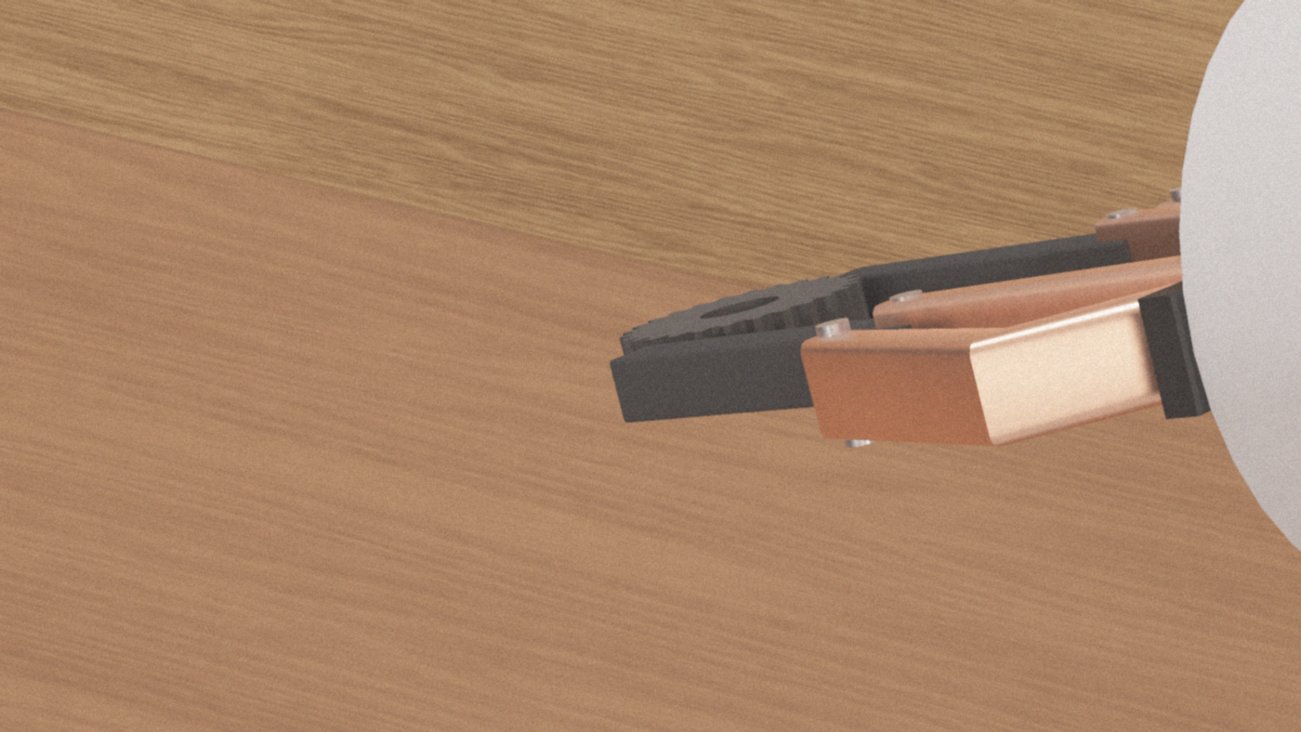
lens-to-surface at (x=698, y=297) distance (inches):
33.3
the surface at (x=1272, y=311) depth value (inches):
17.4
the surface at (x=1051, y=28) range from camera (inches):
76.9
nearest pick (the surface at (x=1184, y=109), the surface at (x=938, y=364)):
surface at (x=938, y=364)
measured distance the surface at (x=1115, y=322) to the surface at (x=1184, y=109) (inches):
58.7
